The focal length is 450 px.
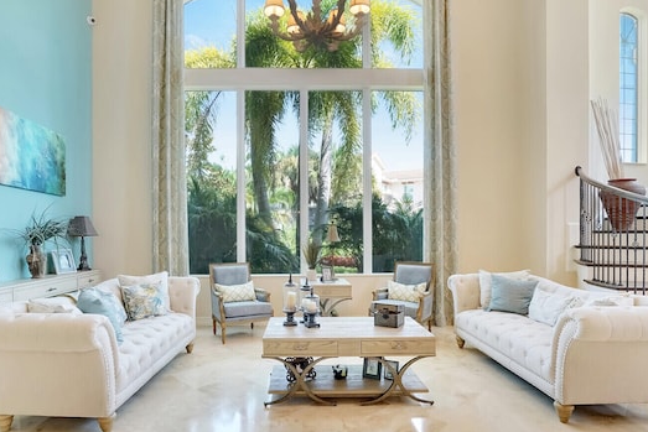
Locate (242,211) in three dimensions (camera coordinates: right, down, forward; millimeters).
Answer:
(-1189, -70, 6424)

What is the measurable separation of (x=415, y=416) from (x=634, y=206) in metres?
3.92

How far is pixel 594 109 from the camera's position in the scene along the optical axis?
6.23 m

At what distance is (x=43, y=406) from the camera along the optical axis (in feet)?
9.34

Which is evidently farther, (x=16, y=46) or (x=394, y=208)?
(x=394, y=208)

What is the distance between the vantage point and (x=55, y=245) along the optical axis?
517 centimetres

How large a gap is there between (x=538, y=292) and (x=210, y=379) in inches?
129

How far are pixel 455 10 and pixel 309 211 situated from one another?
11.6ft

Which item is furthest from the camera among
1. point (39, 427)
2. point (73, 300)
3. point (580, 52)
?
point (580, 52)

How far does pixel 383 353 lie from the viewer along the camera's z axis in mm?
3370

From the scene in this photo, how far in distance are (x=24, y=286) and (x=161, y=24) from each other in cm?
388

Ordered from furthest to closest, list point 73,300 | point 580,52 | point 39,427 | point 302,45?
point 580,52, point 302,45, point 73,300, point 39,427

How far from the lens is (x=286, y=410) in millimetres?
3283

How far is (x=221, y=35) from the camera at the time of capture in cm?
648

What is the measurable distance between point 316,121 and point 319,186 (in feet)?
3.08

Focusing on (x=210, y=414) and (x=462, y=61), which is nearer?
(x=210, y=414)

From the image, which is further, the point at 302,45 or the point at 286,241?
the point at 286,241

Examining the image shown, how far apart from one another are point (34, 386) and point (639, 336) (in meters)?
4.00

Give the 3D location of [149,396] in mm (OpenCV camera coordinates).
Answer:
(-1414, 1462, 3521)

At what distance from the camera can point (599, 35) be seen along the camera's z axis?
6.73 meters

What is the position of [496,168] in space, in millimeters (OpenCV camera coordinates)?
(2465, -673, 6574)

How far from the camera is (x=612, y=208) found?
5463mm

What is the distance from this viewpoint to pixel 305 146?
6.48m
